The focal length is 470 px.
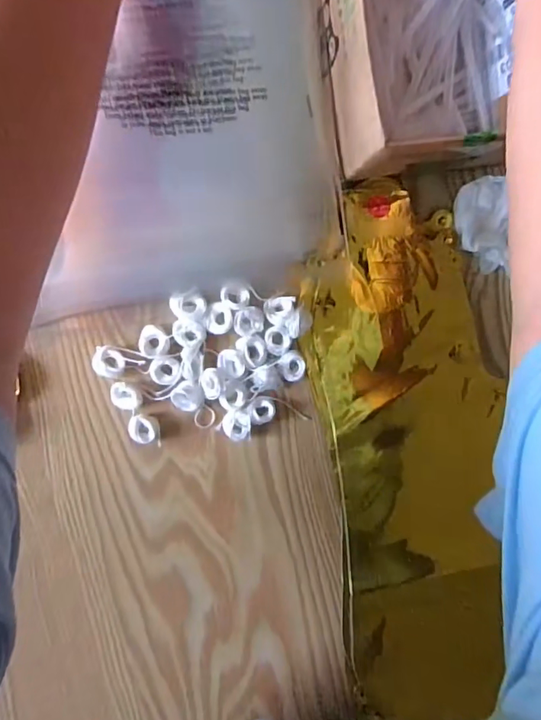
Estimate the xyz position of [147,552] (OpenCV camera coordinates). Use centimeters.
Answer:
(-8.8, 13.7, 33.3)

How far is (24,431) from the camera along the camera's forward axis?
1.041 feet

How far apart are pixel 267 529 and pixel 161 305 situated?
0.180 m

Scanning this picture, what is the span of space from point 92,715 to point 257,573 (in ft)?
0.519

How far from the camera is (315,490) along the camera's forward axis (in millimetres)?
348

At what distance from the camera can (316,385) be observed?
13.42 inches

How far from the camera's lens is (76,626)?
0.333 m

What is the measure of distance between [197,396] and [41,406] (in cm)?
10.6

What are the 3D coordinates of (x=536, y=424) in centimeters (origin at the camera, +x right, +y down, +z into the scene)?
(10.7, 2.6, 18.9)

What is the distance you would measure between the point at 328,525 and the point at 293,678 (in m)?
0.123

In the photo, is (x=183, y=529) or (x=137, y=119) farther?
(x=183, y=529)

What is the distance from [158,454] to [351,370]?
0.494ft

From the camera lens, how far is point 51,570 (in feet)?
1.069

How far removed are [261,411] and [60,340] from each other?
144mm

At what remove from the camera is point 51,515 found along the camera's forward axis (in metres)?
0.323

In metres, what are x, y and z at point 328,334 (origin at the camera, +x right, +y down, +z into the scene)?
(0.042, -0.018, 0.338)

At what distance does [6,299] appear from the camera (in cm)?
16.8

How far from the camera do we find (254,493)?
1.116 ft

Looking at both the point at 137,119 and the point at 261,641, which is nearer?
the point at 137,119

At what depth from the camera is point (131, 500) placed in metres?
0.330
